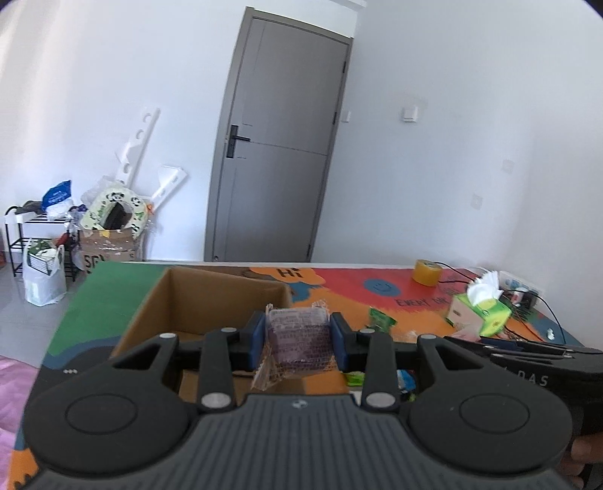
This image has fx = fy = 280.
**Question:** Along the viewing direction, how far away is point (305,31)? Tell me briefly.
**Answer:** 1.60 meters from the camera.

**Question:** Is point (313,65) located more distant from the camera compared to point (243,380)?
**Answer:** Yes

**Question:** What is the Euclidean distance between point (313,65) and point (243,380)? Tell me briefly.
**Answer:** Around 2.10 meters, point to point.

**Question:** what is distance of point (345,95) to the camera
Tell me briefly.
**Answer:** Roughly 1.86 meters.

**Question:** What's the depth of point (86,150) in this frame? Tell me briefly.
**Answer:** That's 1.39 meters.

